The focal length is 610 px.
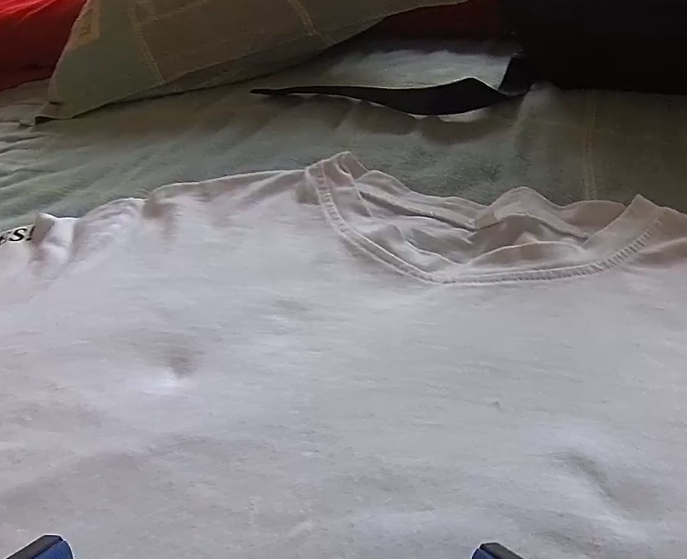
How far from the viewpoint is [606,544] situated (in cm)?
16.1

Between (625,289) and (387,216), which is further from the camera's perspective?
(387,216)

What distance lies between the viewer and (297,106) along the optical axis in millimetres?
492

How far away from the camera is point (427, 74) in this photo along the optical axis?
51.9 cm

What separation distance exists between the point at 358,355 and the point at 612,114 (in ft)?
1.02

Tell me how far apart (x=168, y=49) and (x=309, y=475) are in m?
0.49

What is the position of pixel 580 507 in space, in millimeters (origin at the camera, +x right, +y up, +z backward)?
(76, -67, -173)

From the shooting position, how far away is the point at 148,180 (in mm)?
420

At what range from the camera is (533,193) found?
0.31m

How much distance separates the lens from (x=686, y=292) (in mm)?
249

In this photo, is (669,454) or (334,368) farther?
(334,368)

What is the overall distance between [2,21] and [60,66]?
0.888ft

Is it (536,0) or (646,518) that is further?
(536,0)

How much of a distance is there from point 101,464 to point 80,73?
51.7 centimetres

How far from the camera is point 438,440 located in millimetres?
202

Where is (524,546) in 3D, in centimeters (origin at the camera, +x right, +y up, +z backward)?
(5.6, -7.6, -16.5)

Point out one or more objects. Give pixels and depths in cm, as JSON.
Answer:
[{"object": "green bed cover", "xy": [627, 156], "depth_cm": 36.7}, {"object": "white T-shirt", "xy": [378, 414], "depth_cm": 21.4}]

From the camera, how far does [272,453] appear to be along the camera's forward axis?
0.21 m
